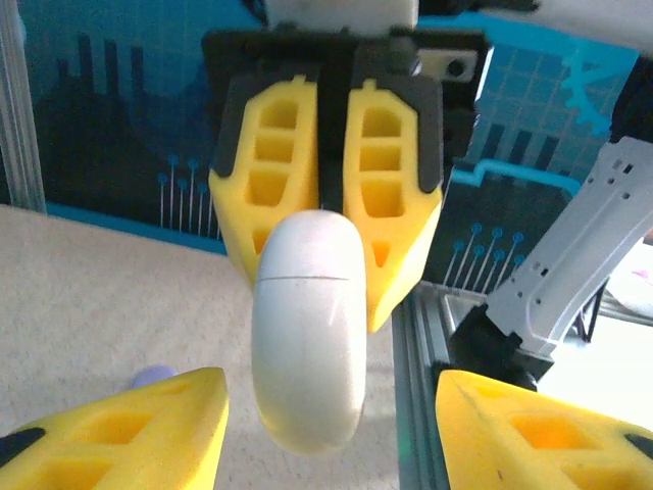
[INFO] the spot at pixel 332,127 range from camera: 14.4 cm
[INFO] depth of the spot at pixel 163,48: 61.3 cm
[INFO] larger camera distance the spot at pixel 289,86 or the spot at pixel 280,436: the spot at pixel 289,86
[INFO] the spot at pixel 479,238 z-depth: 68.0 cm
[INFO] the spot at pixel 552,15 camera depth: 23.3 cm
[INFO] camera-to-spot at pixel 293,230 distance: 7.5 cm
[INFO] dist the spot at pixel 552,15 to the spot at pixel 289,86: 20.8 cm
[INFO] the spot at pixel 280,436 distance from the spot at pixel 479,238: 67.2 cm
